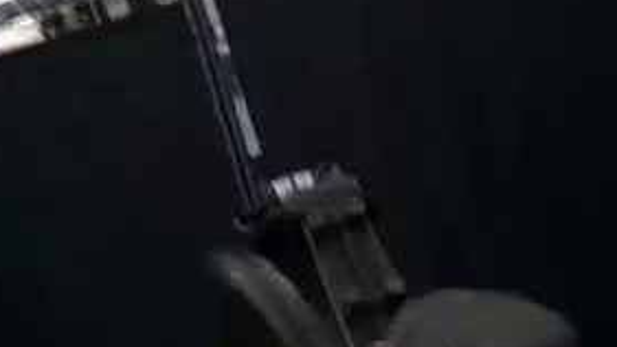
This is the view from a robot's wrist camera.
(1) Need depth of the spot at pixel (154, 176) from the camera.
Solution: about 122.8 cm
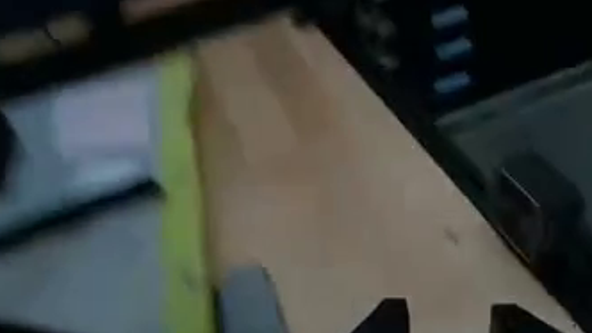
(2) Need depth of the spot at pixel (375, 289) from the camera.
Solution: about 32.8 cm
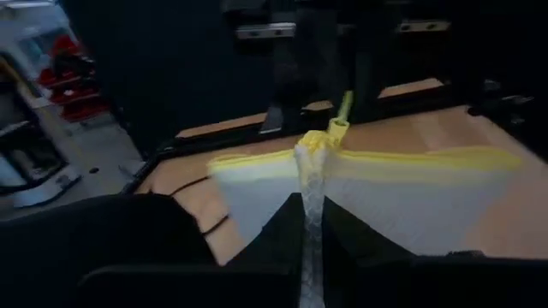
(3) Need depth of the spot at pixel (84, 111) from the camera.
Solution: about 389.8 cm
